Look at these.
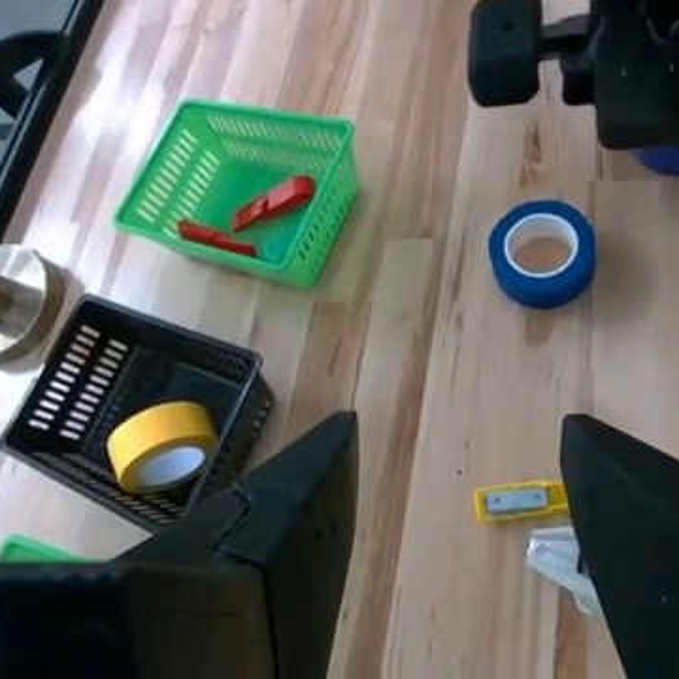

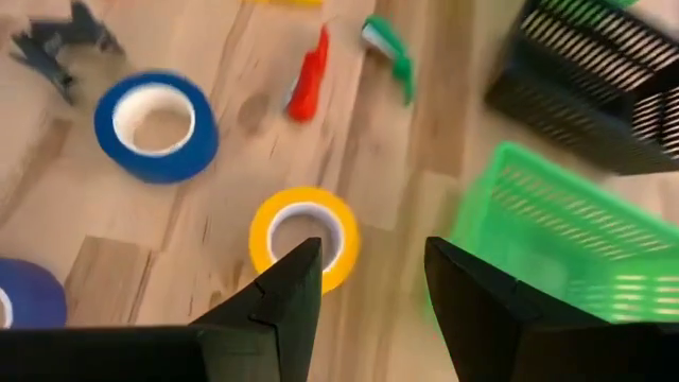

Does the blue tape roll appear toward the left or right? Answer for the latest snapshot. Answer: Left.
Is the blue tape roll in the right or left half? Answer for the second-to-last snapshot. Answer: Right.
